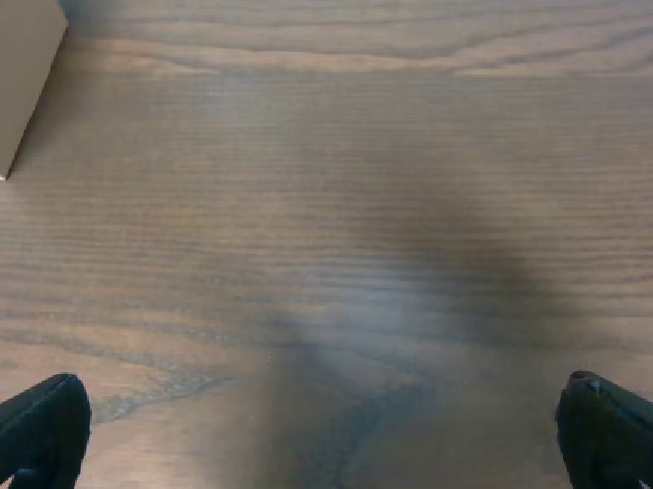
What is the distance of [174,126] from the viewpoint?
10.36 inches

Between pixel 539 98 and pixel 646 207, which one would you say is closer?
pixel 646 207

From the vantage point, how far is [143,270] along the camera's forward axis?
218 millimetres

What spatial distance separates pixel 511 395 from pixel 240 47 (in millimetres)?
244

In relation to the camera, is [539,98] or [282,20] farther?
[282,20]

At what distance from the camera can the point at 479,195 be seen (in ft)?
0.776

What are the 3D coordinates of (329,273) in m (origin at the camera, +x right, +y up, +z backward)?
(0.001, -0.013, -0.216)

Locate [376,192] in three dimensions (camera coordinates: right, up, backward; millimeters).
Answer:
(24, 25, -238)

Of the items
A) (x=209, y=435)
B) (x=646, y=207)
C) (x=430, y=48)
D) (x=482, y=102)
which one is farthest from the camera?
(x=430, y=48)

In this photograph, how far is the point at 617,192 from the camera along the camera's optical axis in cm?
23.6

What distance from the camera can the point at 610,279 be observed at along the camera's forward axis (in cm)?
21.3

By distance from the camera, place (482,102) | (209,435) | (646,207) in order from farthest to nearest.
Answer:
1. (482,102)
2. (646,207)
3. (209,435)

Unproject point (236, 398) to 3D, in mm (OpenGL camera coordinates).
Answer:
(-35, -59, -189)

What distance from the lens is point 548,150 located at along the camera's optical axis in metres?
0.250

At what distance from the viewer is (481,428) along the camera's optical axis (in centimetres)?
18.2

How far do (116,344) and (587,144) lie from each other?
0.809 ft

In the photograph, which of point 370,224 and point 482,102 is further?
point 482,102

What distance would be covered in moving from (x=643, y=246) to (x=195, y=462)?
8.29 inches

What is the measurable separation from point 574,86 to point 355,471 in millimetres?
237

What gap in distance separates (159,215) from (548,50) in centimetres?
24.4

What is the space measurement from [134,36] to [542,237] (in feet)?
0.882

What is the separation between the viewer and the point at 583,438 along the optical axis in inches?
3.47

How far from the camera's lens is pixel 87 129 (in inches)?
10.34
